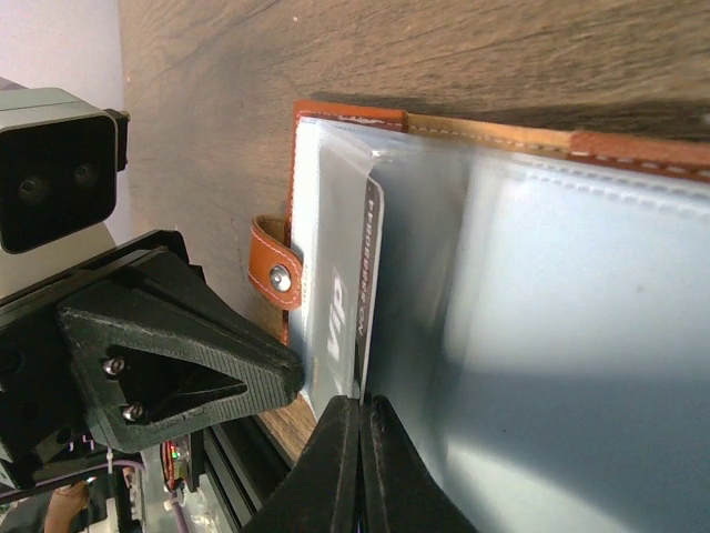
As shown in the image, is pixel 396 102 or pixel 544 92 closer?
pixel 544 92

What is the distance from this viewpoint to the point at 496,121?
0.269 ft

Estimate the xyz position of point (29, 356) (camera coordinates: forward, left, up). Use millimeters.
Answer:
(138, 104, -29)

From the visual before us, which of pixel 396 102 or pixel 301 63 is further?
pixel 301 63

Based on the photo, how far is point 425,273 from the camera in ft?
0.281

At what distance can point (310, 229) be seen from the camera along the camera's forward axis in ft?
0.418

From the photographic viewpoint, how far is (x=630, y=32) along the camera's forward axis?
0.062 metres

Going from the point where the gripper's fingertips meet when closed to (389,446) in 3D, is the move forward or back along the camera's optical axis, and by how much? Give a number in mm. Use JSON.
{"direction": "back", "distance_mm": 25}

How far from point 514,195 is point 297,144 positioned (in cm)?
7.7

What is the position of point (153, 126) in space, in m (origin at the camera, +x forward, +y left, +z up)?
(0.380, 0.176, 0.124)

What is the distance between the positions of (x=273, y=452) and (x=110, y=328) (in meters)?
0.116

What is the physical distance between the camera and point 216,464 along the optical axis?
11.16 inches

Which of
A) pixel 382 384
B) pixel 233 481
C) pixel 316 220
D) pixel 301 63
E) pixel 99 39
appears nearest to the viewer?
pixel 382 384

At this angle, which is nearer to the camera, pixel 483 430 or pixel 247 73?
pixel 483 430

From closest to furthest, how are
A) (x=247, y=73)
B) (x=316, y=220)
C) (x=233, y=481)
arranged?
(x=316, y=220)
(x=247, y=73)
(x=233, y=481)

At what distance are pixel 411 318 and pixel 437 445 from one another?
0.026 metres

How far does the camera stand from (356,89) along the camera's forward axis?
0.119 m

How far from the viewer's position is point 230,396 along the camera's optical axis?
149 mm

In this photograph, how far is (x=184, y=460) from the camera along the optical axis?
1.062 ft

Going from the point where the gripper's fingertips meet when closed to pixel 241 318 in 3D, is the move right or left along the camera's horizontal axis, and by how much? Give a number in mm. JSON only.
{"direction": "left", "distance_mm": 41}

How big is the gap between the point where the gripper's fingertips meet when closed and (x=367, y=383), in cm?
1.0

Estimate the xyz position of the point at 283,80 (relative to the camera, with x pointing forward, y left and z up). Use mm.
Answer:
(158, 25, 68)

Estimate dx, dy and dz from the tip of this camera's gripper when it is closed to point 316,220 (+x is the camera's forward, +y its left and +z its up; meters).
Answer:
(0.027, 0.012, 0.047)

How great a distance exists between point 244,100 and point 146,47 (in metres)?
0.259

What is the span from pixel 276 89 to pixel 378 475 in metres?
0.144

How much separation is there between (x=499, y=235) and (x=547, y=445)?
3.2 centimetres

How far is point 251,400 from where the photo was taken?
0.147 metres
